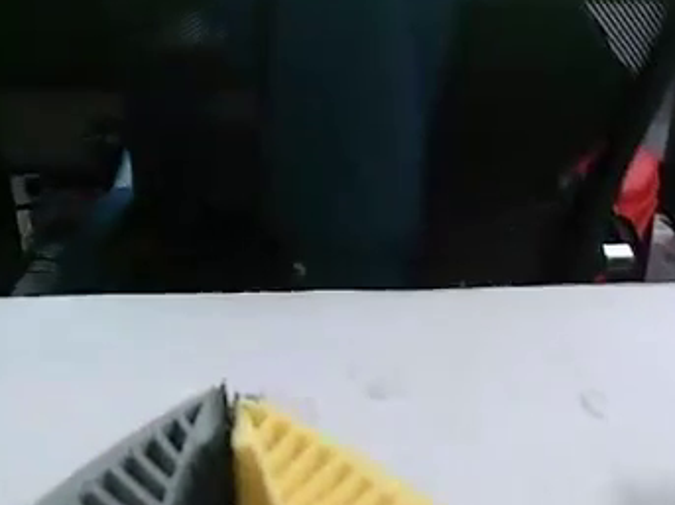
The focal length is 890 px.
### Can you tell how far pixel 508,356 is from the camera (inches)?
Maybe 20.8 in.

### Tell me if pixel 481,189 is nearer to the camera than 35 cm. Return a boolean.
false

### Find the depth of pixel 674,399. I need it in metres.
Looks like 0.504 m.

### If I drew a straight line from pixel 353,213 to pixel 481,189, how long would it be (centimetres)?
Estimated: 17.9 cm.

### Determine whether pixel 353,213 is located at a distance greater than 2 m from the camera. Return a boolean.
false

